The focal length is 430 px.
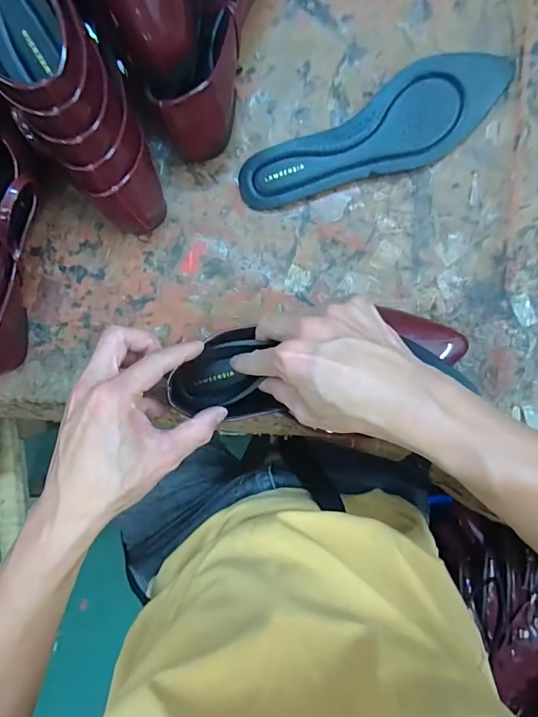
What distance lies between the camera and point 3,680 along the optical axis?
10.61 inches

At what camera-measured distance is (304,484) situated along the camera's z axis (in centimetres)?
48.1

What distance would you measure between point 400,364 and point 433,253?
0.166 metres

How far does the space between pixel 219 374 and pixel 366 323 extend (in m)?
0.145

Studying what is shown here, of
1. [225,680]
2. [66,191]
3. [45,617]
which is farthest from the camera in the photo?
[66,191]

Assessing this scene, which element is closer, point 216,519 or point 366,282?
point 366,282

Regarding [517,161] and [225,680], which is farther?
[517,161]

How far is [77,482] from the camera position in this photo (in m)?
0.275

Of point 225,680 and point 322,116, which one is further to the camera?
point 322,116

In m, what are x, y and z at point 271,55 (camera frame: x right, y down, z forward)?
(0.003, -0.291, 0.410)

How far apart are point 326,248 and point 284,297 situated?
0.199 feet

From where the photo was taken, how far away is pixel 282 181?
401mm

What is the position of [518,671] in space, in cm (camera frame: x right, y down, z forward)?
(39.8, 49.9, 68.2)

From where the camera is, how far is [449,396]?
0.274 meters

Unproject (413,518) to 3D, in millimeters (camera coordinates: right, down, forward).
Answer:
(153, 169, 451)

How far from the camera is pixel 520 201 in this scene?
0.376 meters

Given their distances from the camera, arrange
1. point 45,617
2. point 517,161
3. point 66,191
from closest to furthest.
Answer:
point 45,617 < point 517,161 < point 66,191

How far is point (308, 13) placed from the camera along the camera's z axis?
0.407 meters

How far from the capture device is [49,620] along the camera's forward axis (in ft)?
0.937

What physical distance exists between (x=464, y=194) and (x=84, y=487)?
1.303 ft

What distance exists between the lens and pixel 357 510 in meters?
0.439

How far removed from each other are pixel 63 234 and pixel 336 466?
392 millimetres

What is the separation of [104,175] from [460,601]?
1.506 ft
